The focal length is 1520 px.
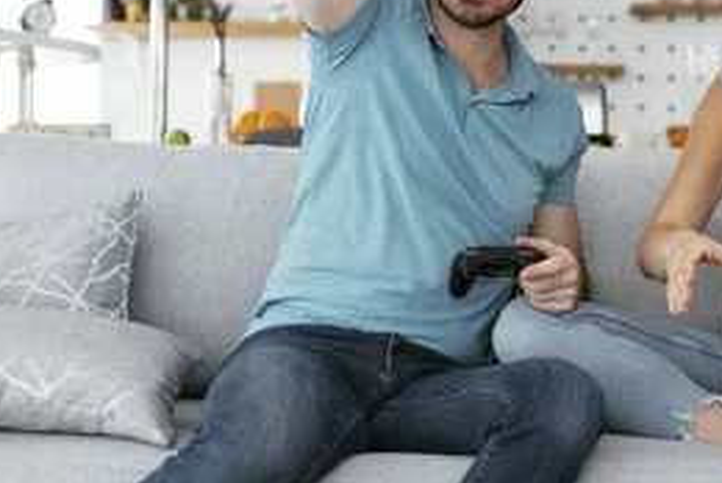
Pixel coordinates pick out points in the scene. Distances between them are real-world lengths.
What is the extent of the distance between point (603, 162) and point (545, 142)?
400 mm

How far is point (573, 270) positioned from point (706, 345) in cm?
25

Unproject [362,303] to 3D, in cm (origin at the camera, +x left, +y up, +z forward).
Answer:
(0, -8, 198)

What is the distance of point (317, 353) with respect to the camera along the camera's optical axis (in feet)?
6.18

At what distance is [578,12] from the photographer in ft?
22.1

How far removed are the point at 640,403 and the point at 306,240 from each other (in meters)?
0.49

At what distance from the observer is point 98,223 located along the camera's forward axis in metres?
2.36

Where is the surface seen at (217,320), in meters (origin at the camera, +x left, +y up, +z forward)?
(0.22, -0.13, 2.43)

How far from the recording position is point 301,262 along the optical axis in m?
2.04

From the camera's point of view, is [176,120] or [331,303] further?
[176,120]

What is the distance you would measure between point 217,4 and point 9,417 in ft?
17.1

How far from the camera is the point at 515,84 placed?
209cm

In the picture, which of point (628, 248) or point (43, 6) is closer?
point (628, 248)

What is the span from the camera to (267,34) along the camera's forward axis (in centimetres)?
695

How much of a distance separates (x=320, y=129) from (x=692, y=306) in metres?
0.71

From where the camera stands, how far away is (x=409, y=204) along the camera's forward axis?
201cm

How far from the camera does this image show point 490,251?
1.94m

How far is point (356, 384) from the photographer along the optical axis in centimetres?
189

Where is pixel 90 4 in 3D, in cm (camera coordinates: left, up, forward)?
(160, 141, 931)

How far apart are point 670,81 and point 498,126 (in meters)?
4.79

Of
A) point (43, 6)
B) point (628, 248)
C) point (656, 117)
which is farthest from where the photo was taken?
point (656, 117)

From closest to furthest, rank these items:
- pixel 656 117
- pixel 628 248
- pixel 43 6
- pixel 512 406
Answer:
pixel 512 406 < pixel 628 248 < pixel 43 6 < pixel 656 117

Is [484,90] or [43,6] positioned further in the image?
[43,6]
